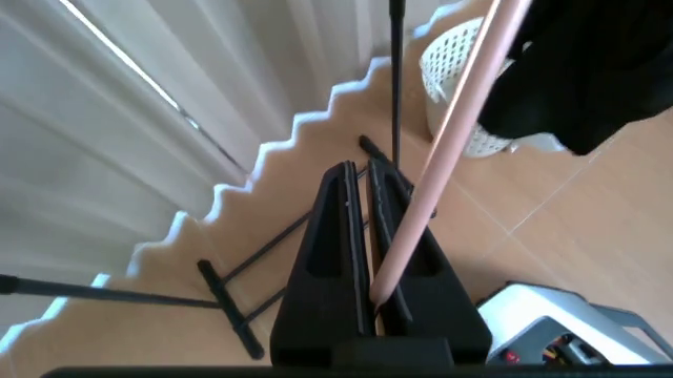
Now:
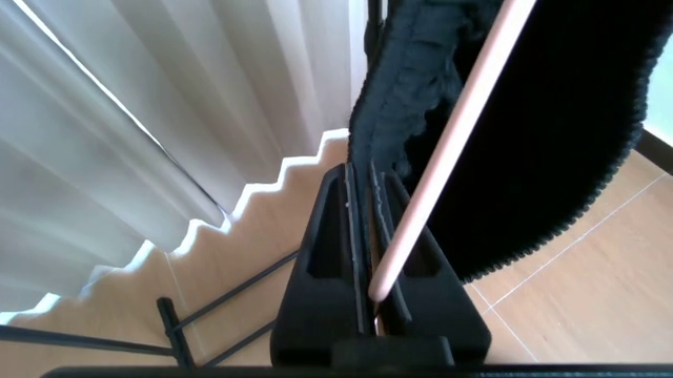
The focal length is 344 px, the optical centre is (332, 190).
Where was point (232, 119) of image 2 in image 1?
[245, 81]
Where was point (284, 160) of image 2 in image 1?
[295, 117]
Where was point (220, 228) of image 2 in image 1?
[244, 188]
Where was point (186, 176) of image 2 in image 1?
[207, 143]
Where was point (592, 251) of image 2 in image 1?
[602, 172]
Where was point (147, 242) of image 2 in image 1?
[179, 213]
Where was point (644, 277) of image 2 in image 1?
[651, 190]
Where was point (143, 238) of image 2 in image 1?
[175, 210]
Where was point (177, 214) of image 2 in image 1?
[202, 181]
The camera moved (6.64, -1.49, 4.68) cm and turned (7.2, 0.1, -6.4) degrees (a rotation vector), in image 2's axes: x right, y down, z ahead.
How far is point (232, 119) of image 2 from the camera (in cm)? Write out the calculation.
Match in image 1: (245, 81)
Lens distortion: small
Corrected for the turn = (245, 81) rotated by (-7.2, -0.1, 6.4) degrees = (257, 118)
Parallax in x = 257 - 232 = 25 px
Pixels from centre = 257 - 332 = -75 px
Depth = (focal length × move right - pixels from centre × move ahead) / parallax = (344 × 6.64 - (-75) × 4.68) / 25 = (2284.16 - (-351)) / 25 = 2635.16 / 25 = 105.4 cm
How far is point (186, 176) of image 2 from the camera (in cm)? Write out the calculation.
Match in image 1: (207, 143)
Lens distortion: small
Corrected for the turn = (207, 143) rotated by (-7.2, -0.1, 6.4) degrees = (211, 173)
Parallax in x = 211 - 186 = 25 px
Pixels from centre = 211 - 332 = -121 px
Depth = (focal length × move right - pixels from centre × move ahead) / parallax = (344 × 6.64 - (-121) × 4.68) / 25 = (2284.16 - (-566.28)) / 25 = 2850.44 / 25 = 114.0 cm
